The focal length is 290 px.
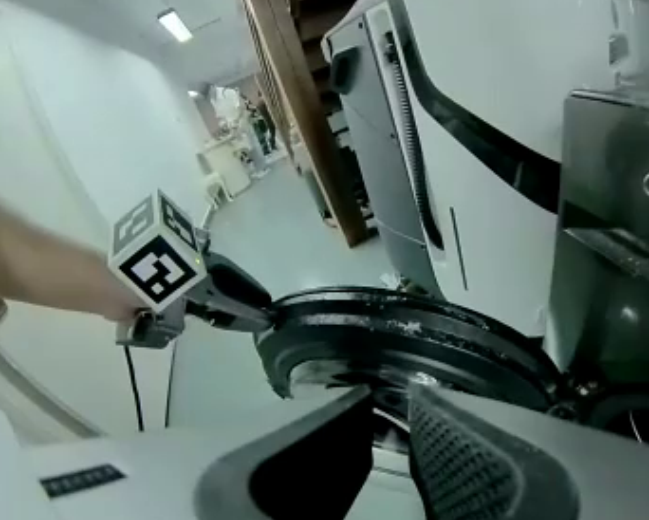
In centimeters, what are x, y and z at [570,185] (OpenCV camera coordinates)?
(19.9, -6.3, 17.6)

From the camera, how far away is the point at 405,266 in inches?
35.59

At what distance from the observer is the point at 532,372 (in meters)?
0.233

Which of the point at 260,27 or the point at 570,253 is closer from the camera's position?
the point at 570,253

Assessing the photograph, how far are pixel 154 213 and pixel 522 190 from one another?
1.679ft

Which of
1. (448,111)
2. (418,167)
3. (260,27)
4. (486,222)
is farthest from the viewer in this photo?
(260,27)

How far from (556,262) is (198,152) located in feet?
14.528

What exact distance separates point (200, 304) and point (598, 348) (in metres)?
0.429

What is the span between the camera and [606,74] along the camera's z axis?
0.263 meters

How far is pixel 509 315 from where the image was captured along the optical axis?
22.77 inches

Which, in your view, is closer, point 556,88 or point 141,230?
point 141,230

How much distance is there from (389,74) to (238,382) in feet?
4.067

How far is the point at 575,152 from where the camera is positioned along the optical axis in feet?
0.515

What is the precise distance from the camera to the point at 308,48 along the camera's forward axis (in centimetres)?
135.1

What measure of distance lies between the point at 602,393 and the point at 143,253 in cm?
50.5

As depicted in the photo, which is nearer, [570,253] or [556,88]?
[570,253]

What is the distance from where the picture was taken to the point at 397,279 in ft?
3.507

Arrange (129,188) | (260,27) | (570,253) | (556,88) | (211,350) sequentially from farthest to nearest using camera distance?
(129,188) > (211,350) > (260,27) > (556,88) > (570,253)

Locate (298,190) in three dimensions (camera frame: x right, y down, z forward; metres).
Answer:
(-0.275, -0.708, 2.944)

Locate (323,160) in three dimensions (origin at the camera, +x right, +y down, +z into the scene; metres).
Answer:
(-0.017, -0.517, 1.458)

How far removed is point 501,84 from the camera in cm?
33.0

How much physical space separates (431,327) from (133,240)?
275 millimetres

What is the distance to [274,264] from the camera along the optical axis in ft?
6.377
